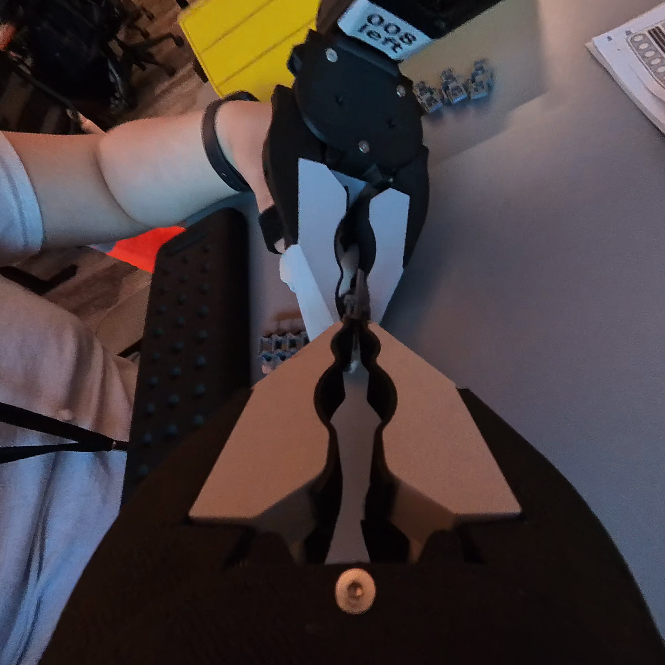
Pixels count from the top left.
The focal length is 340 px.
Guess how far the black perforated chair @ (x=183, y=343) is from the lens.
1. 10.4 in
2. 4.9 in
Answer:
1. 10.4 in
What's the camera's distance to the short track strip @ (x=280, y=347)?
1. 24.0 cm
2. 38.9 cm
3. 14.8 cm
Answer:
1. 24.0 cm
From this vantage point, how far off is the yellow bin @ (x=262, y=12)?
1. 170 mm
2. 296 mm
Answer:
2. 296 mm
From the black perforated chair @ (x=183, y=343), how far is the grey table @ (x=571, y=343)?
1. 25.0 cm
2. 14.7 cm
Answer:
1. 25.0 cm
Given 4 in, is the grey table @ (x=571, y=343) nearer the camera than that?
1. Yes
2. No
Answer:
2. No
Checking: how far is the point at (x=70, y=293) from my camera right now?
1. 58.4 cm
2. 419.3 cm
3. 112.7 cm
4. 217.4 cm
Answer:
4. 217.4 cm
